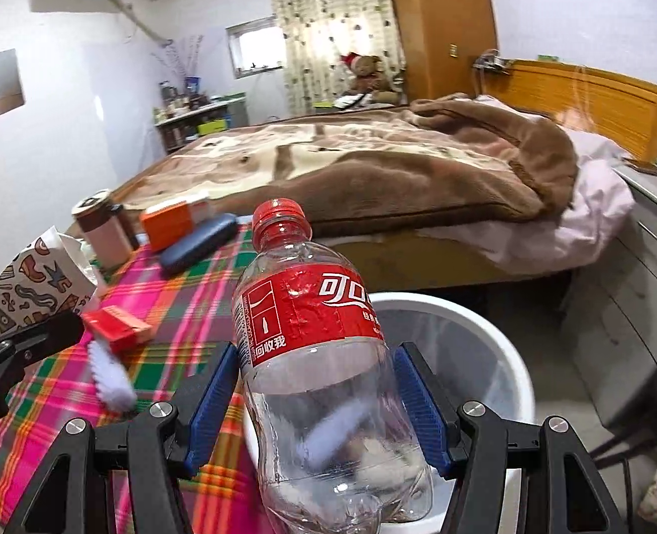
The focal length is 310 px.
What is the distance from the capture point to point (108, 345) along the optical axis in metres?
0.268

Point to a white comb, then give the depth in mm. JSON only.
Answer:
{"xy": [109, 375], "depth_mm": 243}

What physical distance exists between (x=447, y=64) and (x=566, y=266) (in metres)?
1.696

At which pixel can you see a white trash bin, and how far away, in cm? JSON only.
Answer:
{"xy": [486, 355], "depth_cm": 26.7}

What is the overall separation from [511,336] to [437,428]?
3.080 feet

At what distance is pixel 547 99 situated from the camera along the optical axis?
1.041m

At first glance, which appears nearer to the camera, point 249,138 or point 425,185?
point 425,185

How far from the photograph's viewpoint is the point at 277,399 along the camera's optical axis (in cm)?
9.4

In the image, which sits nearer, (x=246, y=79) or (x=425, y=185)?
(x=425, y=185)

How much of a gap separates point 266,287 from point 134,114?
8.659 feet

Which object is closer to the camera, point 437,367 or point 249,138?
point 437,367

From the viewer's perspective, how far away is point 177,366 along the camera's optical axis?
0.282 meters

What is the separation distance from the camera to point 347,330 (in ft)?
0.339

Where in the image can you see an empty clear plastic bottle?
(321, 375)

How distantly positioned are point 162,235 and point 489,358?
50.8 centimetres

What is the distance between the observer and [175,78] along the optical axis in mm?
2258

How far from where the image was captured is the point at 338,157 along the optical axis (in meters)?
0.864

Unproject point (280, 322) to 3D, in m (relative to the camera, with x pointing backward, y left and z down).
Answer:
(-0.103, 0.016, 0.019)

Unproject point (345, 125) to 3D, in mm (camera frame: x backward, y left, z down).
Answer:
(-1489, -96, -734)

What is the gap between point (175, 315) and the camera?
34.7 centimetres
